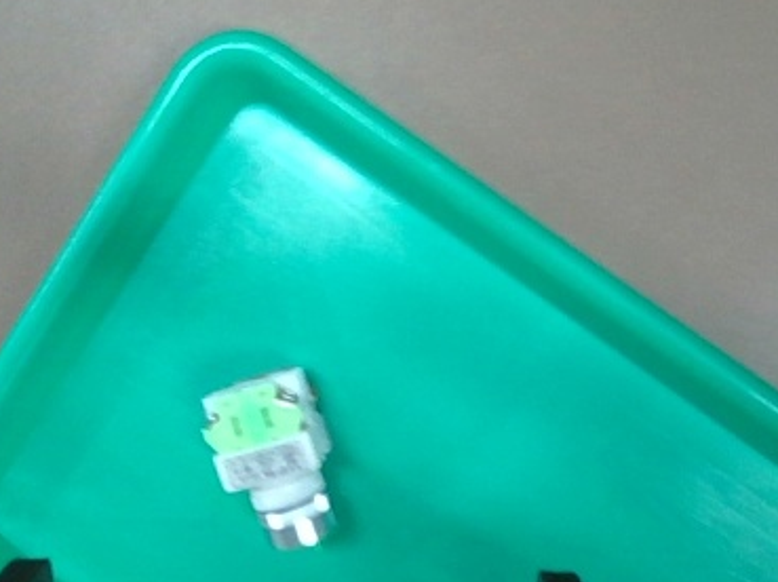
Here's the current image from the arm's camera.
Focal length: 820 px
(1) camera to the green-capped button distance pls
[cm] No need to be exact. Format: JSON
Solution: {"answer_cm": 29}
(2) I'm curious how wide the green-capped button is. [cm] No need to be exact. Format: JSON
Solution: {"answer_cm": 4}
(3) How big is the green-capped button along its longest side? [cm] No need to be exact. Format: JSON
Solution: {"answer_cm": 6}
